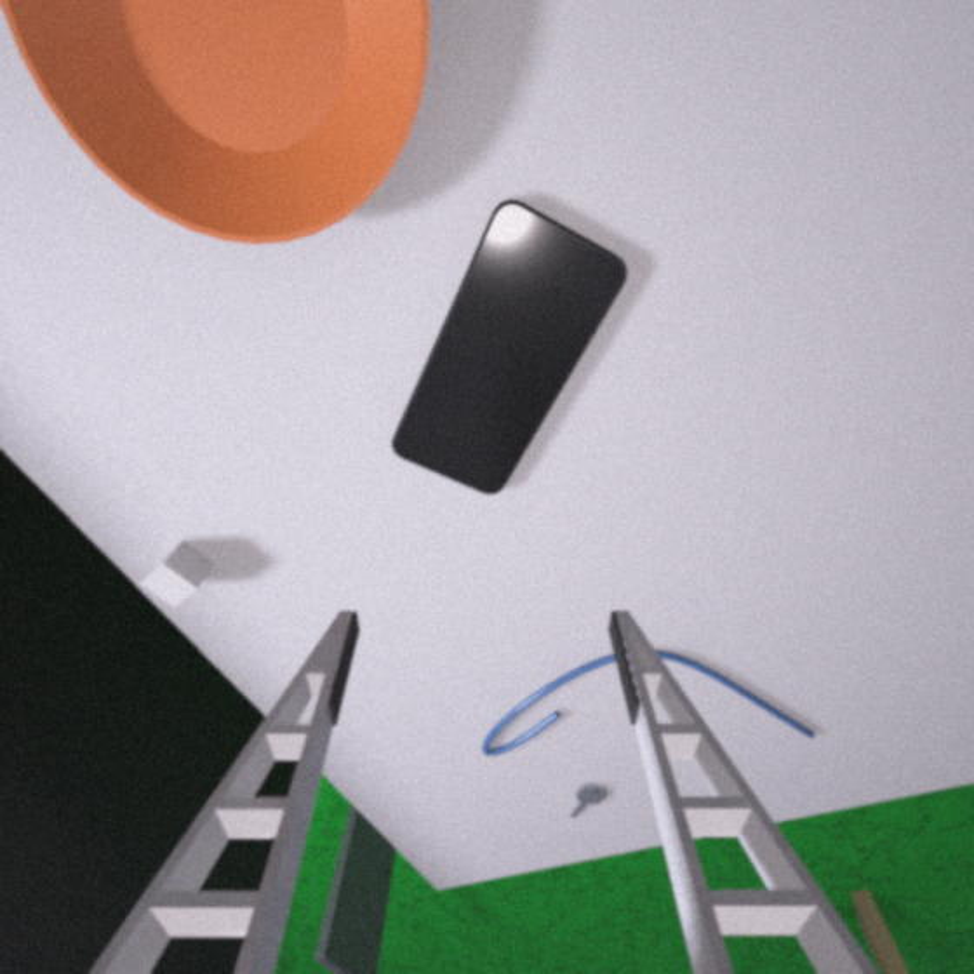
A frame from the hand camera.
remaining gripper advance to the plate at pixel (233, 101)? Estimated 0.183 m.
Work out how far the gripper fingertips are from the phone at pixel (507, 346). About 0.173 m from the phone at pixel (507, 346).
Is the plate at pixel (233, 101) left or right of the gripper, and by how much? 0.106 m left or so.
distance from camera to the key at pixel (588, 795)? Approximately 0.493 m.
